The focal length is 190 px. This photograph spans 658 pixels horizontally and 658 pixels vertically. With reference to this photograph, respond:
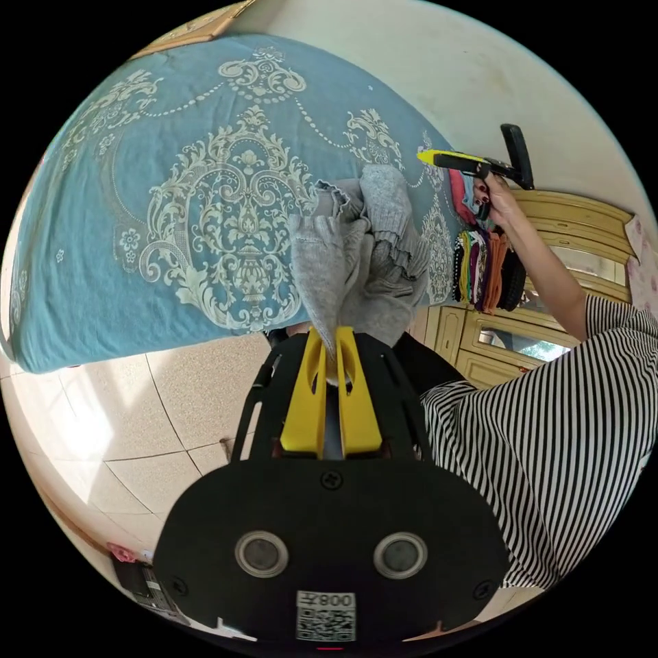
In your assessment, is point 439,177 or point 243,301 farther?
point 439,177

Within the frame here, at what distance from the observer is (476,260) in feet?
3.576

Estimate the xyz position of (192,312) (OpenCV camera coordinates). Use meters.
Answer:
(-0.357, -0.058, 0.417)

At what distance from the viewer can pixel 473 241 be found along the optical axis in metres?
1.084

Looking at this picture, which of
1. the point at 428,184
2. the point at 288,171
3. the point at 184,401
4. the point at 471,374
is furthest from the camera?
the point at 471,374

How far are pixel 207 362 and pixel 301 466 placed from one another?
4.694ft

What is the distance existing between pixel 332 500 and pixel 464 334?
9.486ft

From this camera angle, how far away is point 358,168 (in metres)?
0.576

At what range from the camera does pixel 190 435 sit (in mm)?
1183

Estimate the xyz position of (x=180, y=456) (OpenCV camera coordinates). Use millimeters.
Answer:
(-1290, 1032, 1140)

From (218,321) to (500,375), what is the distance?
2951 mm

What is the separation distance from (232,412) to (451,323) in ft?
9.322

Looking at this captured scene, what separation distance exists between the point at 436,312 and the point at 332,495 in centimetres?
298.0

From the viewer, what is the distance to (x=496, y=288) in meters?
1.087

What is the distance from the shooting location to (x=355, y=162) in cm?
56.2

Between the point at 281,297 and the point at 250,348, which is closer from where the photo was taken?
the point at 281,297

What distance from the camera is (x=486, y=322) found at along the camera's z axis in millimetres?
2017

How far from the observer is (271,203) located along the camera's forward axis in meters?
0.459

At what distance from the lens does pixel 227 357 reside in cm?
126.8

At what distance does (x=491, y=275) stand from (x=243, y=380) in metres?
2.015

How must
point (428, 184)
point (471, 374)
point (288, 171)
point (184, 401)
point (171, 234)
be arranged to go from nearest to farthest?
point (171, 234) < point (288, 171) < point (428, 184) < point (184, 401) < point (471, 374)

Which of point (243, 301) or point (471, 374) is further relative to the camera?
point (471, 374)

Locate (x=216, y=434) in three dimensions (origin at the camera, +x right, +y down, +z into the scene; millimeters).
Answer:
(-969, 836, 1323)
